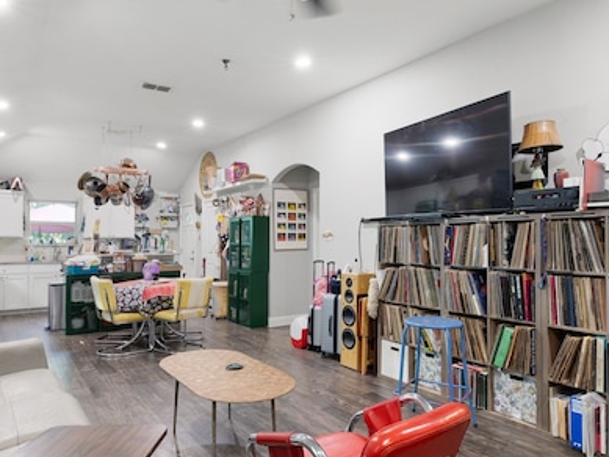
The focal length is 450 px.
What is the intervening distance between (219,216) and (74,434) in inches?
256

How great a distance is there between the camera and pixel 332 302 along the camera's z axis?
16.1 ft

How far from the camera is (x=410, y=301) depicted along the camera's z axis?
395 cm

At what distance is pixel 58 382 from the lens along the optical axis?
2.69 meters

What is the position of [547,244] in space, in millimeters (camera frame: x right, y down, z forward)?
(1607, 114, 3026)

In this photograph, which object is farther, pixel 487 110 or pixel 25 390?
pixel 487 110

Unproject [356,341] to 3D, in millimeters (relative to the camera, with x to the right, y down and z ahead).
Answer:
(507, 1120, 4427)

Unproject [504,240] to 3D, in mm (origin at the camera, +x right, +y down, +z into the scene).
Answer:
(1436, 89, 3273)

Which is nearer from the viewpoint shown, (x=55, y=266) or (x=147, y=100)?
(x=147, y=100)

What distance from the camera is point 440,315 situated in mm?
3675

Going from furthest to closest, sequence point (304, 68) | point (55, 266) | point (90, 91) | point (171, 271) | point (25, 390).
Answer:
point (55, 266) → point (171, 271) → point (90, 91) → point (304, 68) → point (25, 390)

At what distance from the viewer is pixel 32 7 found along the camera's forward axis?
10.8 ft

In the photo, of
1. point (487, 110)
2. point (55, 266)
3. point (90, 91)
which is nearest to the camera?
point (487, 110)

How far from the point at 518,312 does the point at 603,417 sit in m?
0.78

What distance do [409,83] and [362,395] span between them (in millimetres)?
2939

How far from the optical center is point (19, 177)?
28.4ft

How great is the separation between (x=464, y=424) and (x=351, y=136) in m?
4.20

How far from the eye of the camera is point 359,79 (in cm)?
495

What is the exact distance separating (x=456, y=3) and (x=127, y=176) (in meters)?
4.25

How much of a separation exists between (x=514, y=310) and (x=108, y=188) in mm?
4617

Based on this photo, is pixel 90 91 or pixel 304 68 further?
pixel 90 91

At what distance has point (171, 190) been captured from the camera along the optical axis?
1030 cm

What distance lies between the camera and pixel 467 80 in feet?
12.9
